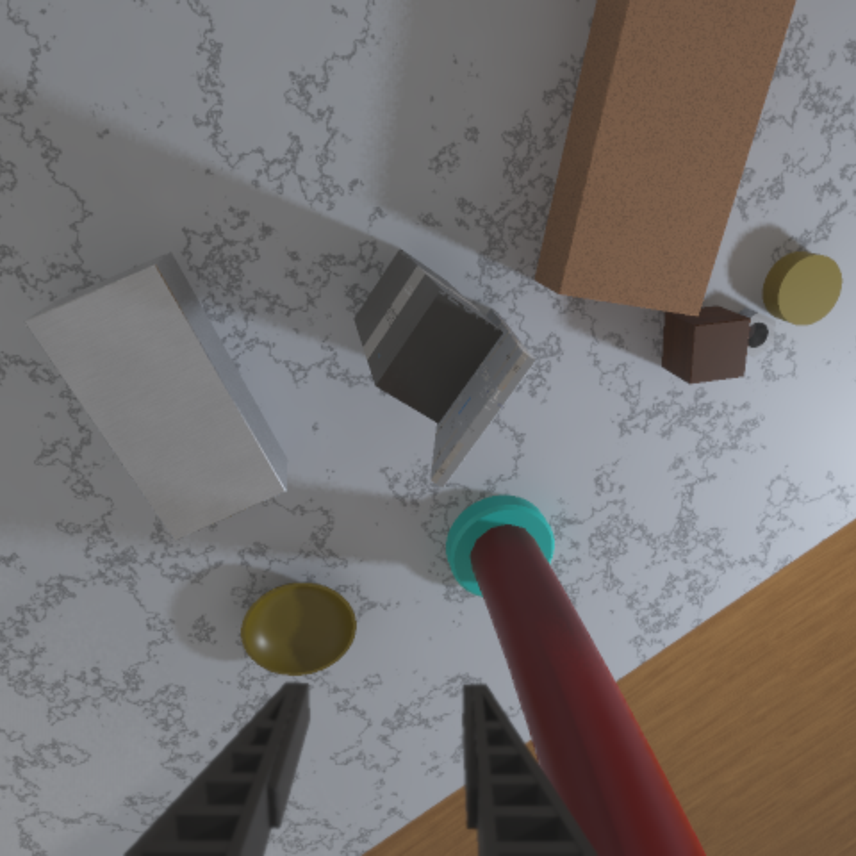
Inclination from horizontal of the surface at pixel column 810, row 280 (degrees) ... 0
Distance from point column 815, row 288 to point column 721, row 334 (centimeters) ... 9.8
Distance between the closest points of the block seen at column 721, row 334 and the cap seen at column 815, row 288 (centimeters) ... 3.9
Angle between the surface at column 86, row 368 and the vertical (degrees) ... 90
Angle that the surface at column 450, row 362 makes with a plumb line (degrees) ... 90
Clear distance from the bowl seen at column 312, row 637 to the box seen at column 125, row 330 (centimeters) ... 8.6
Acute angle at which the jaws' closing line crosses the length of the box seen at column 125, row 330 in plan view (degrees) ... 67
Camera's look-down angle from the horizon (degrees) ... 66
